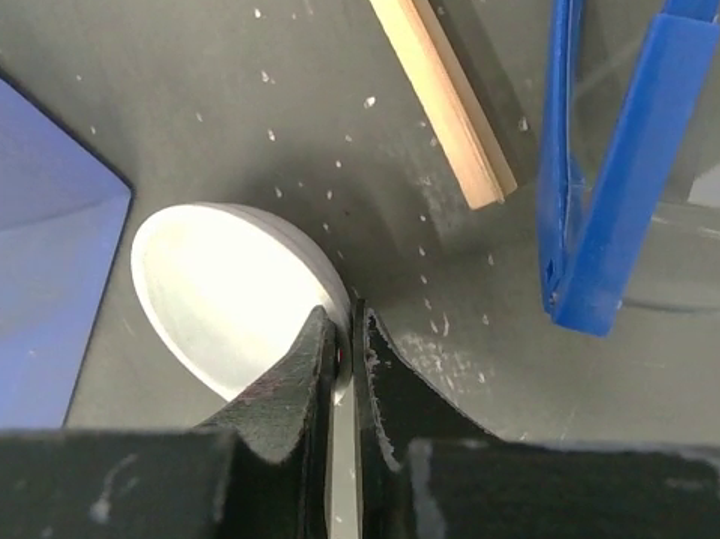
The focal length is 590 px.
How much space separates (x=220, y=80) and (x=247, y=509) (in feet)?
0.463

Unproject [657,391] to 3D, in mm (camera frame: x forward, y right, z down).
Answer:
(126, 64, 26)

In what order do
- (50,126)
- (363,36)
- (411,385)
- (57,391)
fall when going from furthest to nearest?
(57,391), (50,126), (363,36), (411,385)

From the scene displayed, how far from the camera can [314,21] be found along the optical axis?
138mm

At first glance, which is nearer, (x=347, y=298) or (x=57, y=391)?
(x=347, y=298)

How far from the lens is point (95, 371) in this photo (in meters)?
0.231

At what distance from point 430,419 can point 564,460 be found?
0.048 meters

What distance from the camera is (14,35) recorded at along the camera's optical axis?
19.3cm

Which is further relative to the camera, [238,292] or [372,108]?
[238,292]

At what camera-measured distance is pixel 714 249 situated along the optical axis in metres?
0.112

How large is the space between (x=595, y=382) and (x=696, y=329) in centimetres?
2.4

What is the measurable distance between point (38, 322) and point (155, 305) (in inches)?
2.00

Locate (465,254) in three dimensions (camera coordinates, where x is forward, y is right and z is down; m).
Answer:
(0.138, 0.025, -0.004)

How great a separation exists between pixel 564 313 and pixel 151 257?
108 millimetres

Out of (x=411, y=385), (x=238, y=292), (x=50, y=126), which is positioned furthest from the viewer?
(x=50, y=126)

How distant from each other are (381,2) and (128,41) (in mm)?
91

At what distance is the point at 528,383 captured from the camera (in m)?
0.141

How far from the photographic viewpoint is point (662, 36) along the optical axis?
0.072 m

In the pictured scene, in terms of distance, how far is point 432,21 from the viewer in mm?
118

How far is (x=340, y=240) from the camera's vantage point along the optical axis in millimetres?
154

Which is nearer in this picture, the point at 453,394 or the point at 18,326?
the point at 453,394

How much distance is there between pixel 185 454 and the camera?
3.4 centimetres

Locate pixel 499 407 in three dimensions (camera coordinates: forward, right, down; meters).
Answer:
(0.147, 0.035, 0.034)
